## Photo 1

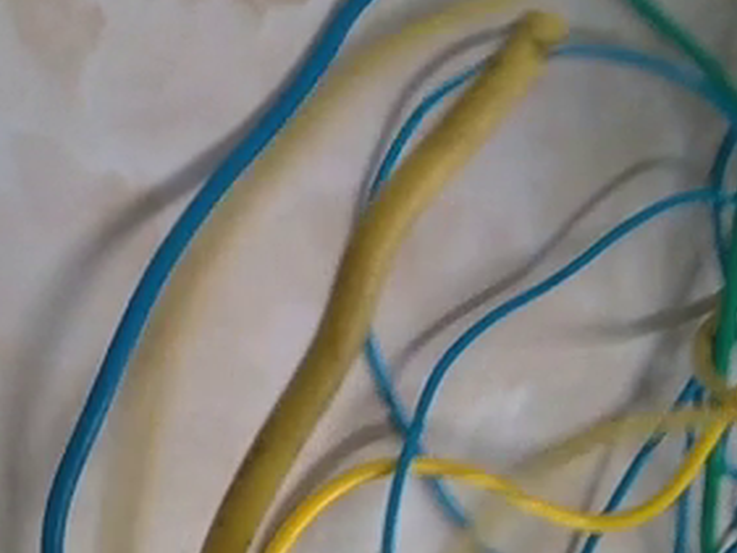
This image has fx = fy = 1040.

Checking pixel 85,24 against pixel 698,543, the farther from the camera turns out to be pixel 698,543.
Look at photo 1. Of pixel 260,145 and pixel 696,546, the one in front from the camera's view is pixel 260,145.
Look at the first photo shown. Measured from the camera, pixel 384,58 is 0.169 m away.
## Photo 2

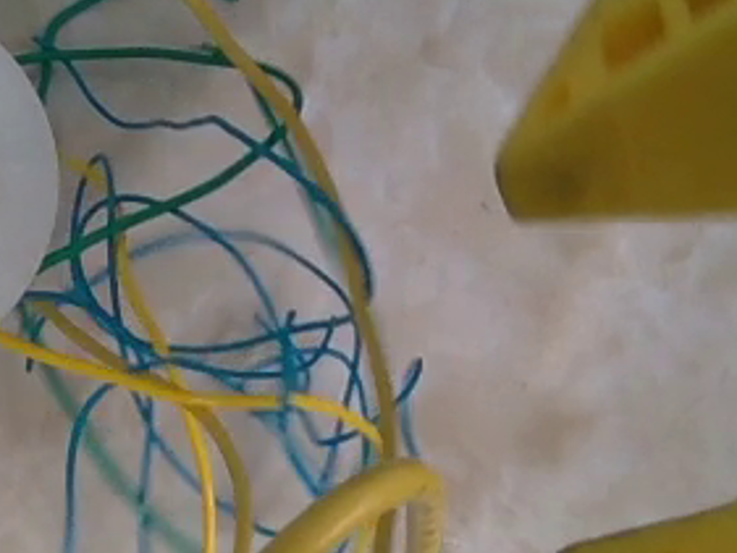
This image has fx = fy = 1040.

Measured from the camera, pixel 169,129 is 0.314 m away.
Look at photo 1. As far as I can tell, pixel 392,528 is 0.164 m from the camera.
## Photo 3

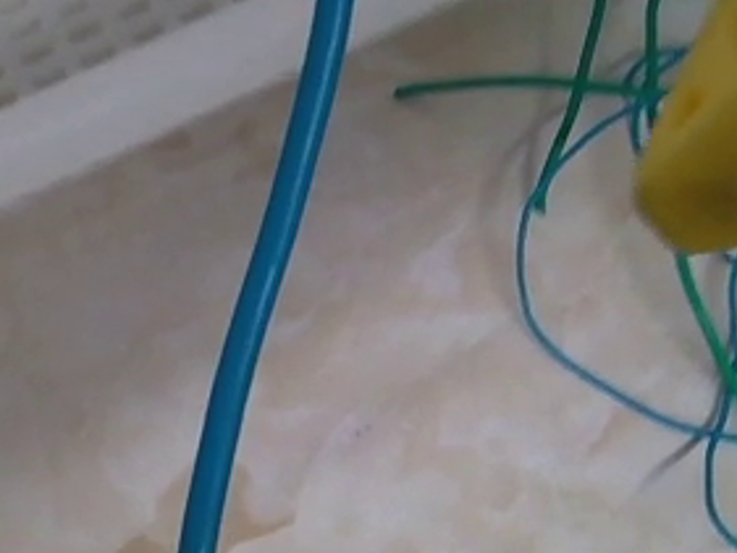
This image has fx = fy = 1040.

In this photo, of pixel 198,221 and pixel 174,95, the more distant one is pixel 198,221.
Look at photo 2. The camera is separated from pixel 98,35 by 0.311 m.
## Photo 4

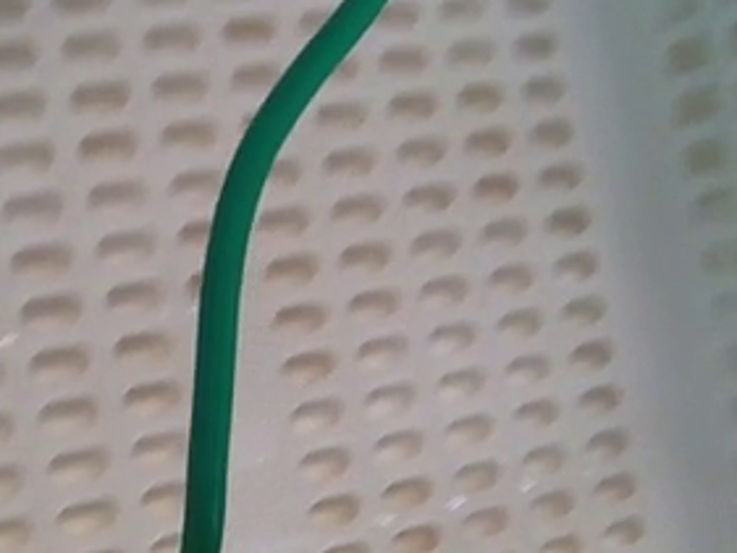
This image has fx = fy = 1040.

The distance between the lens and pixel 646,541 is 0.231 m.
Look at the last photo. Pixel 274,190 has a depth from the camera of 0.200 m.
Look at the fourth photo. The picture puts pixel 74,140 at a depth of 0.184 m.
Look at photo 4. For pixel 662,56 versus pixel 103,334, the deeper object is pixel 662,56.
